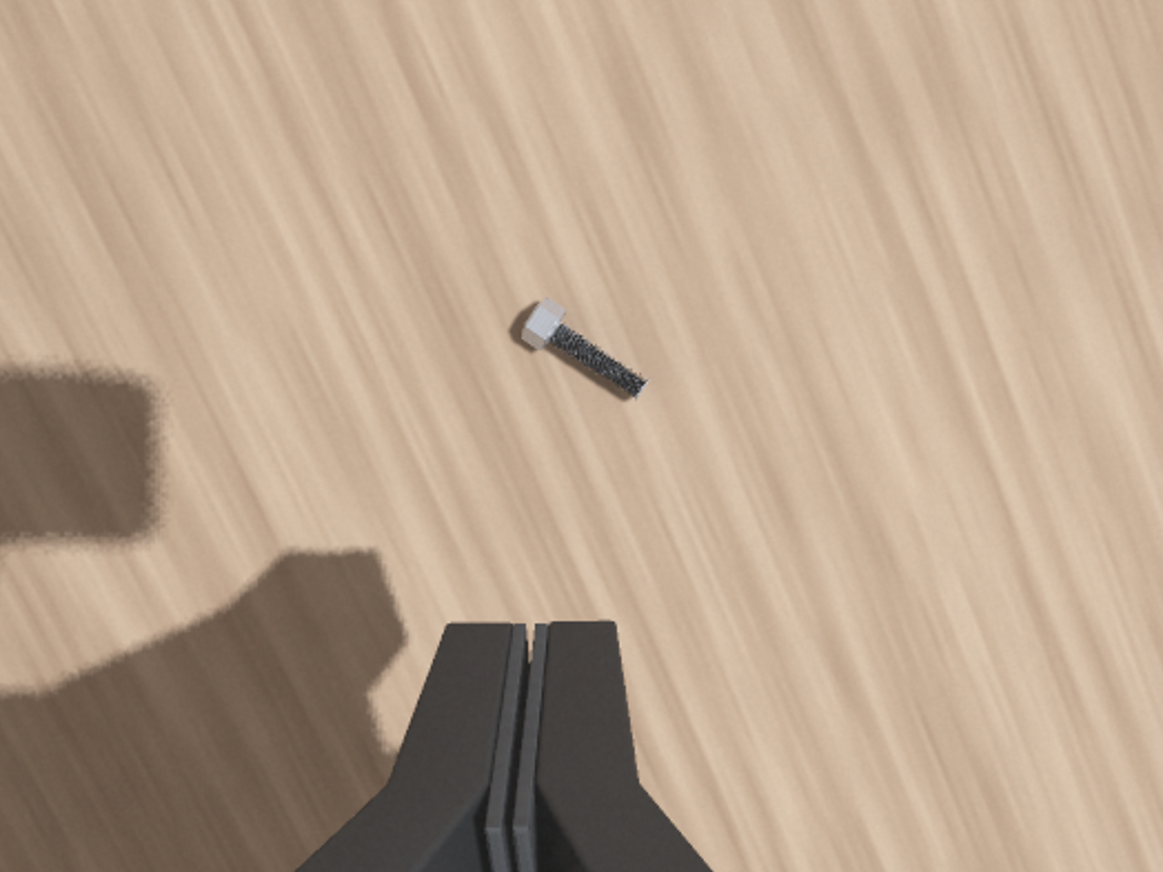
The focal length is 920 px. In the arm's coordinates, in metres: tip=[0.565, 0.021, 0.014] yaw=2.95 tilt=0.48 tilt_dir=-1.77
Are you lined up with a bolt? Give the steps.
Bolt: at (575, 345)
Where the gripper would land: (573, 563)
Error right in the picture: about 0.002 m
Error up in the picture: about 0.042 m
Picture right, in the arm's axes = (cos(yaw), sin(yaw)) = (cos(2.95), sin(2.95)) = (-0.982, 0.190)
Picture up, in the arm's axes = (-sin(yaw), cos(yaw)) = (-0.190, -0.982)
Move = error right * picture right + error up * picture up = 0.002 * (-0.982, 0.190) + 0.042 * (-0.190, -0.982) = (-0.010, -0.041) m
New position = tip + move = (0.565, 0.021) + (-0.010, -0.041) = (0.555, -0.020) m
Length of the move = sqrt((-0.010)^2 + (-0.041)^2) = 0.042 m
Lined up (within 0.02 m)? 0.042 >= 0.02, so no
